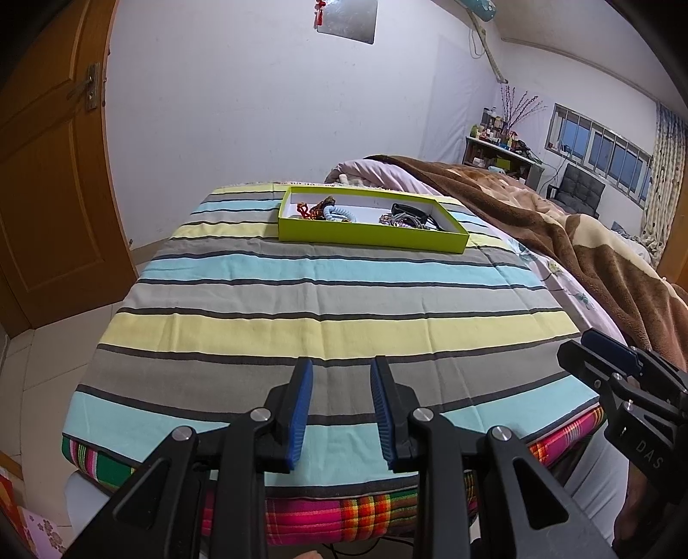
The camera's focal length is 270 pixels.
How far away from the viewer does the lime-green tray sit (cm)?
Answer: 34.2 cm
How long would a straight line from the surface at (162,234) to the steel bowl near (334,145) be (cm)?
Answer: I don't see the steel bowl anywhere in the frame.
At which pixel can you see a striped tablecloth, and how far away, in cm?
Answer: (336,297), 26.5 cm
